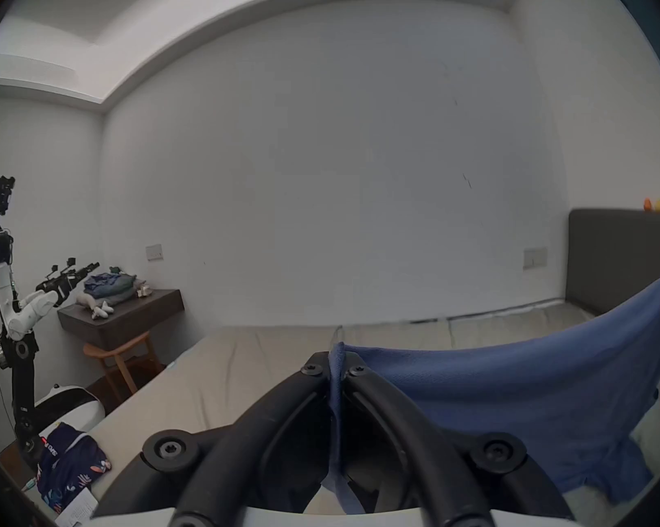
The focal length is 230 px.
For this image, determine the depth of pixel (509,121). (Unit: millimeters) 752 millimeters
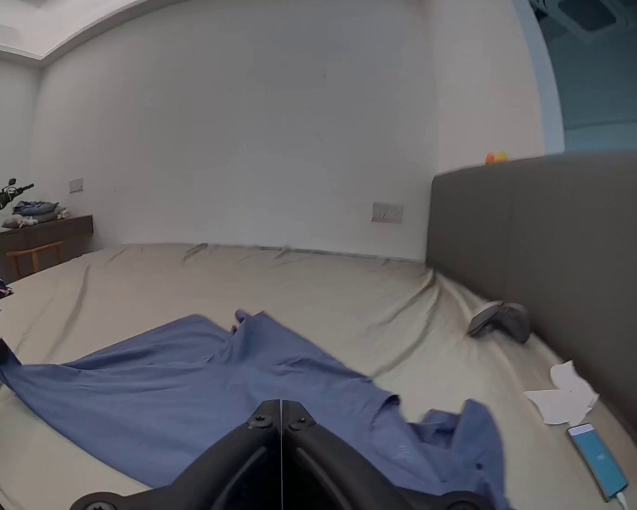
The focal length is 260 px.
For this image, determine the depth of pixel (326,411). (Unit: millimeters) 300 millimeters
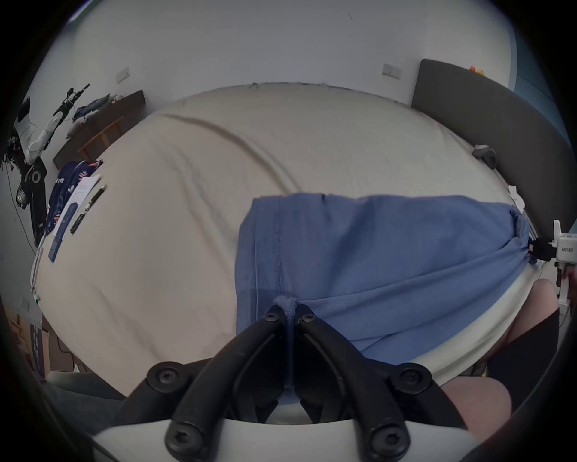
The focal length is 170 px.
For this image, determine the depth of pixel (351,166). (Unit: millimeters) 230 millimeters
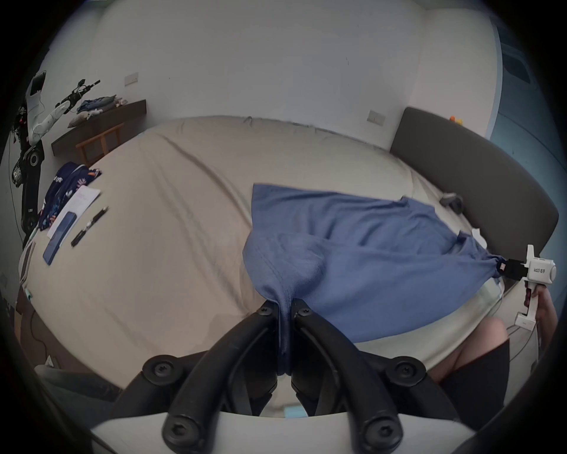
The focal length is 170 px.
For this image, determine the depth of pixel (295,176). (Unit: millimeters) 470 millimeters
